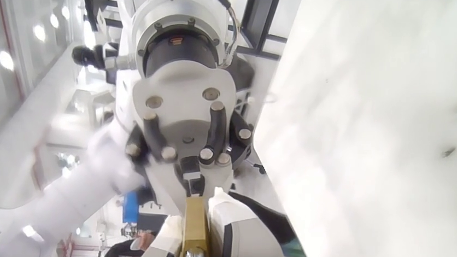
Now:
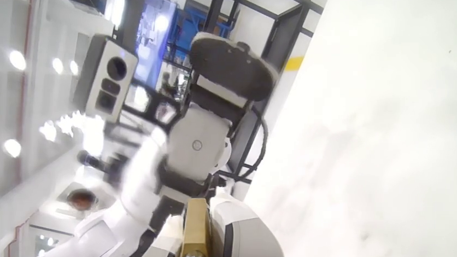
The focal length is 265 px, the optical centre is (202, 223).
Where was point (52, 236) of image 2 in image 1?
[71, 152]
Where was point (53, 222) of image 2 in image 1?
[68, 138]
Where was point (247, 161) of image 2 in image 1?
[271, 33]
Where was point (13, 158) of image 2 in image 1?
[11, 73]
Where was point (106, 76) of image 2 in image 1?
out of view
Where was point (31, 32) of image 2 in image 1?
out of view
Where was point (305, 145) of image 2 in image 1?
out of view
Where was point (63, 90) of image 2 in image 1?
out of view
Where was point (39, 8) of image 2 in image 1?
out of view
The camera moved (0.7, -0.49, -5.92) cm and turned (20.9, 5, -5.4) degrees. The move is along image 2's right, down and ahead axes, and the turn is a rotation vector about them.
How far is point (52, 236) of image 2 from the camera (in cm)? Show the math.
Match in image 1: (71, 152)
Lens distortion: small
Corrected for the turn = (71, 152) rotated by (-20.9, -5, 5.4) degrees = (49, 236)
Shift in x = 49 - 52 = -3 px, too small to triangulate
Estimated depth ≈ 520.2 cm
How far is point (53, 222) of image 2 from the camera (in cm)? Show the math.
Match in image 1: (68, 138)
Lens distortion: small
Corrected for the turn = (68, 138) rotated by (-20.9, -5, 5.4) degrees = (50, 223)
Shift in x = 50 - 53 = -3 px, too small to triangulate
Estimated depth ≈ 521.7 cm
